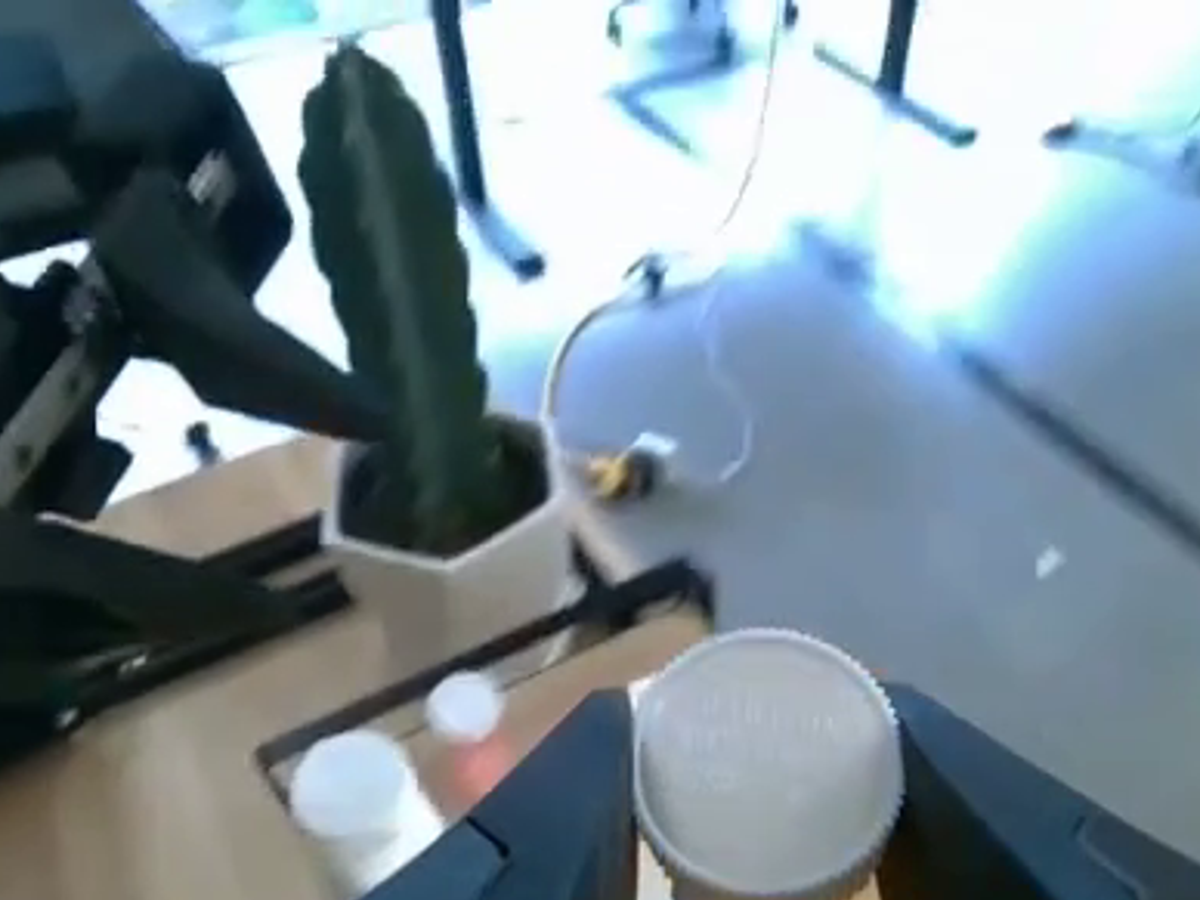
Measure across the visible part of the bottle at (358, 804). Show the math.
Physical size ≈ 3.6 cm
Endpoints: (315, 838), (409, 767)
Apparent size = √((409 − 315)² + (838 − 767)²) = 118 px
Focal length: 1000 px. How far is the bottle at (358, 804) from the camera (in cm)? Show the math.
Depth = focal length × physical size / apparent size = 1000 × 3.6 / 118 = 30.5 cm
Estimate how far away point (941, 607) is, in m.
1.740
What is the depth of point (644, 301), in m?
2.358
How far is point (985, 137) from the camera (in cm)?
286.3
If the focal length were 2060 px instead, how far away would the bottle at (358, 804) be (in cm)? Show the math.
Depth = focal length × physical size / apparent size = 2060 × 3.6 / 118 = 62.8 cm
